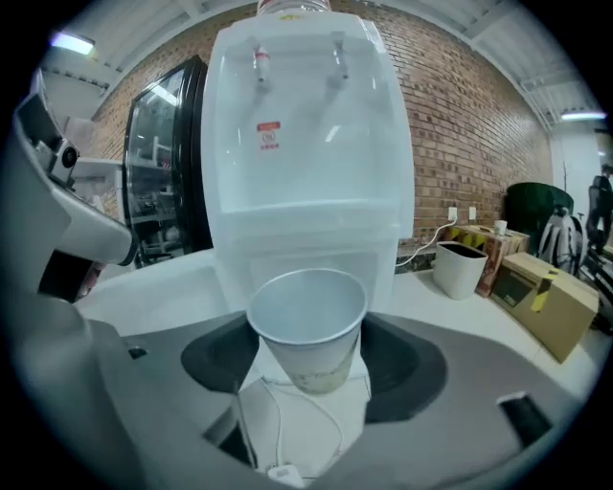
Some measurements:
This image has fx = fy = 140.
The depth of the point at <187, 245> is 336 millimetres.
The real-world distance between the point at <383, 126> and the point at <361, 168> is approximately 69 millimetres.
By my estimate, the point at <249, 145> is 171 millimetres from the camera.
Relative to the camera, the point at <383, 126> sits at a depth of 149 millimetres.
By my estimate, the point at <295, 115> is 162 millimetres from the camera.
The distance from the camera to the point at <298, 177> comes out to 184 millimetres.
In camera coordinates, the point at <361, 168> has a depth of 175 millimetres.
